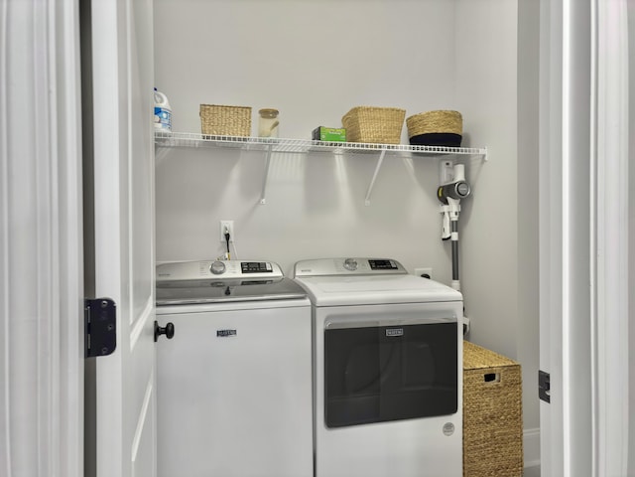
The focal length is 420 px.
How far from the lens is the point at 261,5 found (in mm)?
2354

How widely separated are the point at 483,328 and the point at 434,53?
1710 millimetres

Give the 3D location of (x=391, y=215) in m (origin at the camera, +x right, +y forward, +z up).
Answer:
(0.45, 2.59, 0.14)

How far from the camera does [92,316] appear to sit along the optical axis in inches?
26.1

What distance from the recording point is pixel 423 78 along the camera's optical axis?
2658mm

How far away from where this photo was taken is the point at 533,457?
7.26 ft

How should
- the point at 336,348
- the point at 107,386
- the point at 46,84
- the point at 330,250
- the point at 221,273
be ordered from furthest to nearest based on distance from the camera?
1. the point at 330,250
2. the point at 221,273
3. the point at 336,348
4. the point at 107,386
5. the point at 46,84

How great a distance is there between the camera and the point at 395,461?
5.96ft

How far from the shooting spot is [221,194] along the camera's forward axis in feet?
7.57

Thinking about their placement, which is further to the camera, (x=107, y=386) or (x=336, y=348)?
(x=336, y=348)

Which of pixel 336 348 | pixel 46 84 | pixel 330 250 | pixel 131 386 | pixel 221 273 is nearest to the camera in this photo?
pixel 46 84

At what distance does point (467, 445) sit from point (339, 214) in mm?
1346

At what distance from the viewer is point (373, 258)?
243cm

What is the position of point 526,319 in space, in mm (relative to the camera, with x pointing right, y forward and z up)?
(1077, 2189, -417)

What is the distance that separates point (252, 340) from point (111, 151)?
114 cm

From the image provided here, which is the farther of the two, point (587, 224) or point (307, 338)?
point (307, 338)

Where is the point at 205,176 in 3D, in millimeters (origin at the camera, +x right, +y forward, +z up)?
(-601, 2285, 334)

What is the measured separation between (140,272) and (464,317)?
2.11 metres

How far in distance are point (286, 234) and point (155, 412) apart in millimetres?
1206

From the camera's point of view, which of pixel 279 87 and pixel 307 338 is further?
pixel 279 87

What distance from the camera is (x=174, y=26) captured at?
2.23 meters

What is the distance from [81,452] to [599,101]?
0.91 metres

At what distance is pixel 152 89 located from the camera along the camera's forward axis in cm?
131
